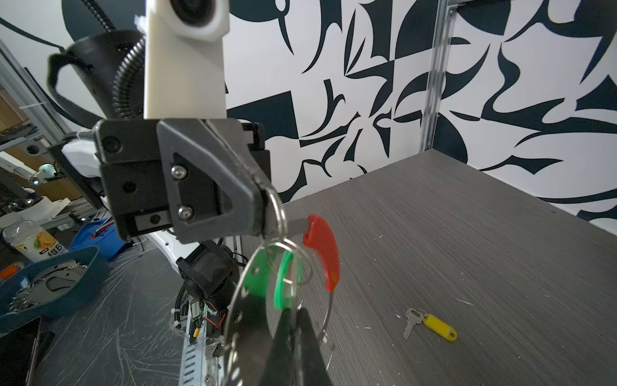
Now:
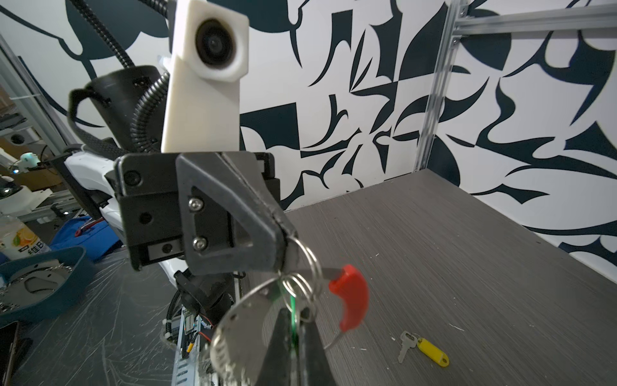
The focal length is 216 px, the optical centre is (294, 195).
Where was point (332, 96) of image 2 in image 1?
[326, 81]
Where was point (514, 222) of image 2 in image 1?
[527, 194]
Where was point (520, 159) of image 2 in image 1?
[529, 126]
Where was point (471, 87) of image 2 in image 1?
[471, 57]
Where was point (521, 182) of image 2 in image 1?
[532, 151]
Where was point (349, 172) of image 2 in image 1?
[351, 158]
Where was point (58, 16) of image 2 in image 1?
[57, 25]
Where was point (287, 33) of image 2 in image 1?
[276, 20]
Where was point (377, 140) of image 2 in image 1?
[377, 123]
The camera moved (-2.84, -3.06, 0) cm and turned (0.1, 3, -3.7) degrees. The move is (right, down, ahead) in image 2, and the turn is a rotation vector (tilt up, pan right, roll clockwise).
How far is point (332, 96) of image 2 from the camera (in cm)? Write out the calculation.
In image 1: (326, 81)
Lens distortion: small, but non-square pixels can throw off triangulation
Depth by eye ≈ 62.7 cm
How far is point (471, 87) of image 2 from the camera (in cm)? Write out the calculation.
In image 1: (471, 57)
Lens distortion: small, but non-square pixels can throw off triangulation
Depth by eye ≈ 61.6 cm
